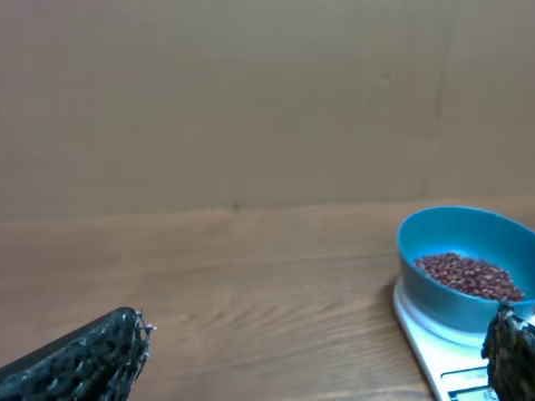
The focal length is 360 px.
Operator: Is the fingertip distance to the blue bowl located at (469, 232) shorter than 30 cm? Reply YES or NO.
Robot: NO
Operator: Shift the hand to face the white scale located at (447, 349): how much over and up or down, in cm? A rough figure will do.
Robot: 13 cm to the right, 22 cm down
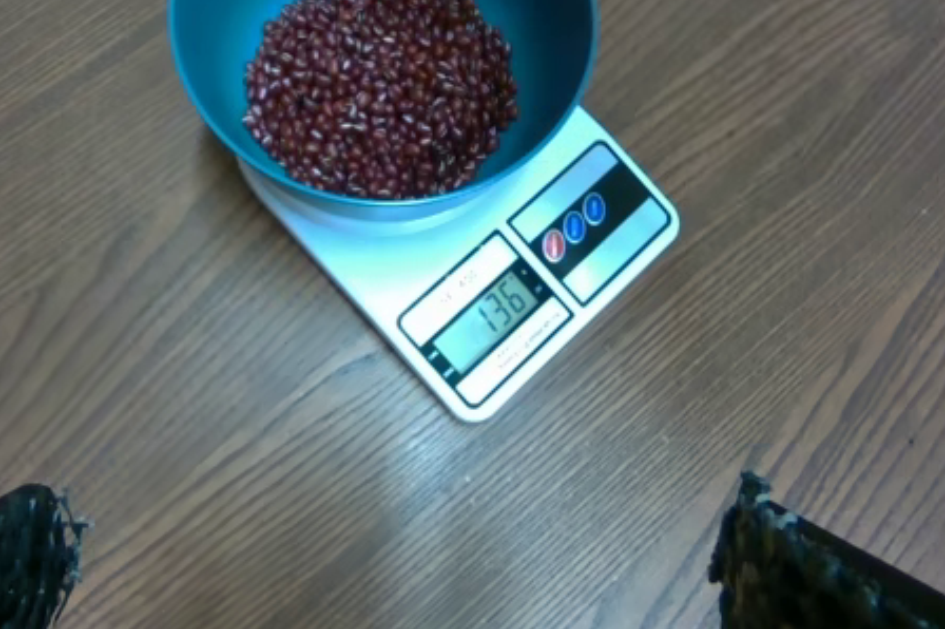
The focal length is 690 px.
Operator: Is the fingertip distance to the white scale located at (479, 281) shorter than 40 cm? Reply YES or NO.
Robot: YES
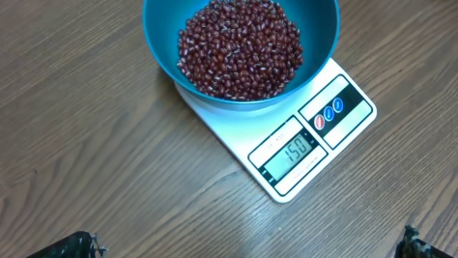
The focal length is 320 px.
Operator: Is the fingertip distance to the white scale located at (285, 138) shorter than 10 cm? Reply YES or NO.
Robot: NO
